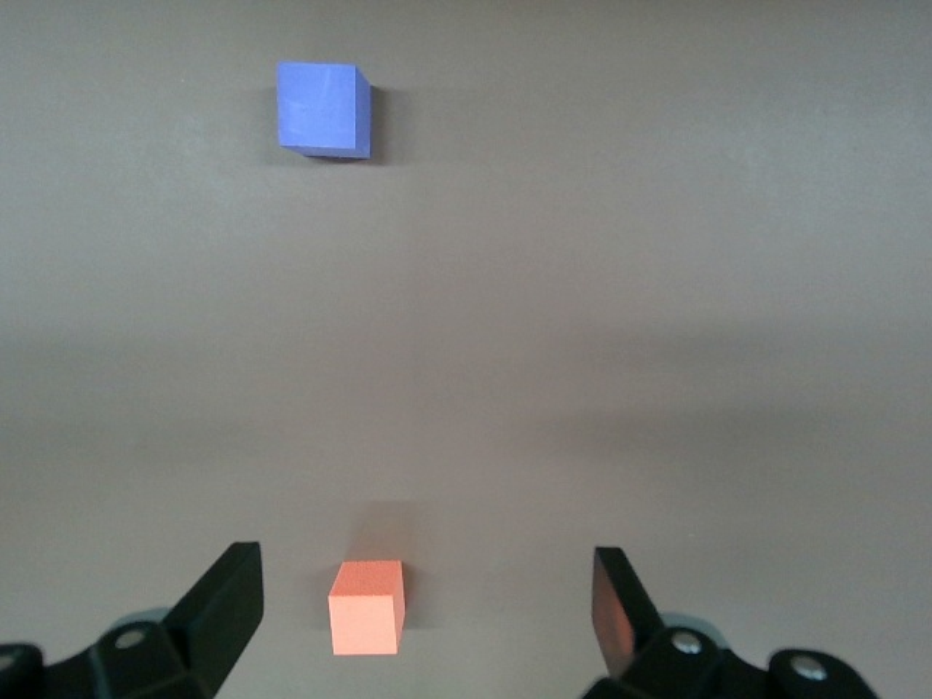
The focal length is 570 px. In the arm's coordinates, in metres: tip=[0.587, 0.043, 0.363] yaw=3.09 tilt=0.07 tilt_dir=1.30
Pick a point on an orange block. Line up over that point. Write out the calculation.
Orange block: at (367, 593)
Spot straight below the gripper: (460, 343)
Offset right in the picture ≈ -0.088 m
Offset up in the picture ≈ -0.229 m
Picture right, in the arm's axes = (cos(yaw), sin(yaw)) = (cos(3.09), sin(3.09)) = (-0.999, 0.052)
Picture up, in the arm's axes = (-sin(yaw), cos(yaw)) = (-0.052, -0.999)
Move = offset right × picture right + offset up × picture up = -0.088 × (-0.999, 0.052) + (-0.229) × (-0.052, -0.999) = (0.100, 0.224) m
Goal = tip + move = (0.587, 0.043) + (0.100, 0.224) = (0.687, 0.267) m
Length of the move = √(0.100² + 0.224²) = 0.245 m
Already lined up (within 0.02 m)? 0.245 ≥ 0.02, so no
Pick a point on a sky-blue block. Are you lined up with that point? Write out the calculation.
Sky-blue block: at (325, 98)
Spot straight below the gripper: (460, 343)
Offset right in the picture ≈ -0.097 m
Offset up in the picture ≈ 0.197 m
Picture right, in the arm's axes = (cos(yaw), sin(yaw)) = (cos(3.09), sin(3.09)) = (-0.999, 0.052)
Picture up, in the arm's axes = (-sin(yaw), cos(yaw)) = (-0.052, -0.999)
Move = offset right × picture right + offset up × picture up = -0.097 × (-0.999, 0.052) + 0.197 × (-0.052, -0.999) = (0.087, -0.202) m
Goal = tip + move = (0.587, 0.043) + (0.087, -0.202) = (0.674, -0.159) m
Length of the move = √(0.087² + (-0.202)²) = 0.220 m
Lined up (within 0.02 m)? 0.220 ≥ 0.02, so no
